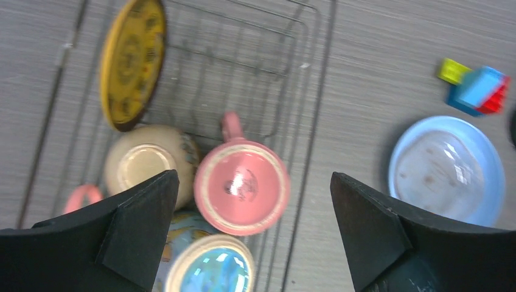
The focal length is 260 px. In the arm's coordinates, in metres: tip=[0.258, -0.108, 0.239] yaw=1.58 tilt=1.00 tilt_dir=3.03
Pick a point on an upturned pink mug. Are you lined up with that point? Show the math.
Upturned pink mug: at (242, 188)
Spot straight below the gripper: (235, 178)
Error right in the image ≈ 0.006 m
Error up in the image ≈ -0.009 m
Image right, in the arm's axes = (cos(yaw), sin(yaw)) = (cos(1.58), sin(1.58)) = (-0.009, 1.000)
Image up, in the arm's axes = (-sin(yaw), cos(yaw)) = (-1.000, -0.009)
Move = error right · image right + error up · image up = 0.006 · (-0.009, 1.000) + (-0.009) · (-1.000, -0.009) = (0.009, 0.006) m
Target = tip + move = (0.258, -0.108) + (0.009, 0.006) = (0.267, -0.102) m
Distance to move = √(0.009² + 0.006²) = 0.011 m
Lined up (within 0.02 m)? 0.011 < 0.02, so yes
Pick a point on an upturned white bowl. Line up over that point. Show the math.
Upturned white bowl: at (148, 165)
Spot straight below the gripper: (235, 178)
Error right in the image ≈ -0.086 m
Error up in the image ≈ 0.013 m
Image right, in the arm's axes = (cos(yaw), sin(yaw)) = (cos(1.58), sin(1.58)) = (-0.009, 1.000)
Image up, in the arm's axes = (-sin(yaw), cos(yaw)) = (-1.000, -0.009)
Move = error right · image right + error up · image up = -0.086 · (-0.009, 1.000) + 0.013 · (-1.000, -0.009) = (-0.012, -0.086) m
Target = tip + move = (0.258, -0.108) + (-0.012, -0.086) = (0.246, -0.194) m
Distance to move = √((-0.012)² + (-0.086)²) = 0.087 m
Already lined up (within 0.02 m)? 0.087 ≥ 0.02, so no
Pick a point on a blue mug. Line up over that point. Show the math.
Blue mug: at (210, 272)
Spot straight below the gripper: (235, 178)
Error right in the image ≈ -0.022 m
Error up in the image ≈ -0.079 m
Image right, in the arm's axes = (cos(yaw), sin(yaw)) = (cos(1.58), sin(1.58)) = (-0.009, 1.000)
Image up, in the arm's axes = (-sin(yaw), cos(yaw)) = (-1.000, -0.009)
Move = error right · image right + error up · image up = -0.022 · (-0.009, 1.000) + (-0.079) · (-1.000, -0.009) = (0.079, -0.021) m
Target = tip + move = (0.258, -0.108) + (0.079, -0.021) = (0.337, -0.129) m
Distance to move = √(0.079² + (-0.021)²) = 0.082 m
Already lined up (within 0.02 m)? 0.082 ≥ 0.02, so no
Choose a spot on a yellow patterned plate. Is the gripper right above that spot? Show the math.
Yellow patterned plate: at (132, 61)
Spot straight below the gripper: (235, 178)
Error right in the image ≈ -0.106 m
Error up in the image ≈ 0.124 m
Image right, in the arm's axes = (cos(yaw), sin(yaw)) = (cos(1.58), sin(1.58)) = (-0.009, 1.000)
Image up, in the arm's axes = (-sin(yaw), cos(yaw)) = (-1.000, -0.009)
Move = error right · image right + error up · image up = -0.106 · (-0.009, 1.000) + 0.124 · (-1.000, -0.009) = (-0.123, -0.107) m
Target = tip + move = (0.258, -0.108) + (-0.123, -0.107) = (0.135, -0.215) m
Distance to move = √((-0.123)² + (-0.107)²) = 0.163 m
Lined up (within 0.02 m)? 0.163 ≥ 0.02, so no
